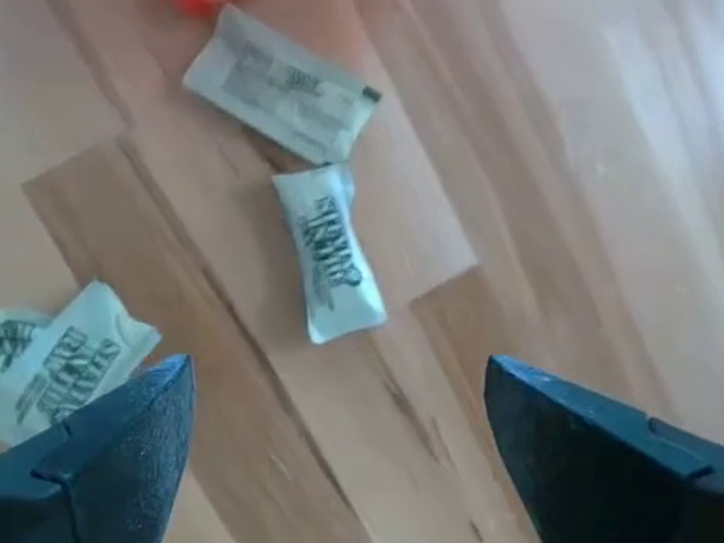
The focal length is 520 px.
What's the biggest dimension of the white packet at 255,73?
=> 60 mm
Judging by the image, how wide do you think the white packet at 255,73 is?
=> 33 mm
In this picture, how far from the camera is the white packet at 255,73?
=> 178 mm
